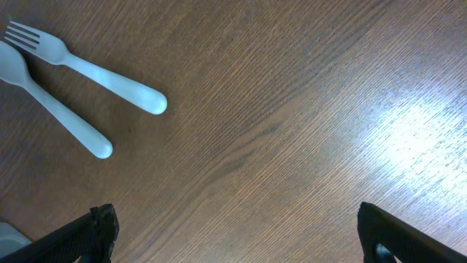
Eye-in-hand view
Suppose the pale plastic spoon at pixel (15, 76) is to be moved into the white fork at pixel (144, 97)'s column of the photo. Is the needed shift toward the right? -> Yes.
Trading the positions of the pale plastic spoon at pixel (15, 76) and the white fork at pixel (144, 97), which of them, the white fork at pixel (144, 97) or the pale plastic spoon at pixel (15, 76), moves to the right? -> The pale plastic spoon.
